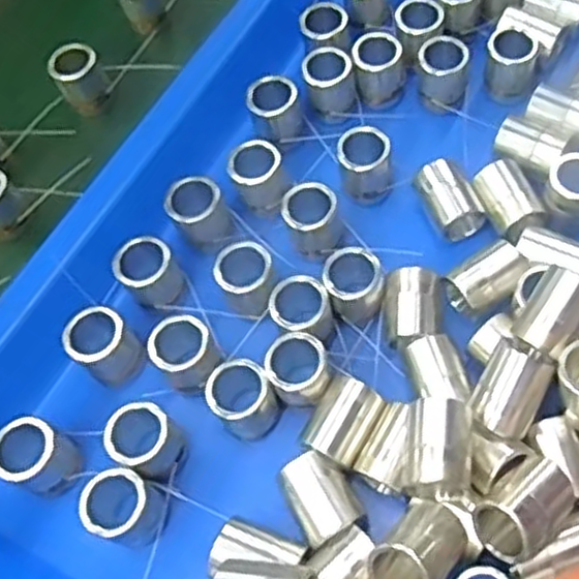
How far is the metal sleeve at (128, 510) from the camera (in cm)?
28.1
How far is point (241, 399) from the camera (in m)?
0.290
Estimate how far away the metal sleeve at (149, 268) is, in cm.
32.4
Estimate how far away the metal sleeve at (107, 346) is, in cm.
30.9
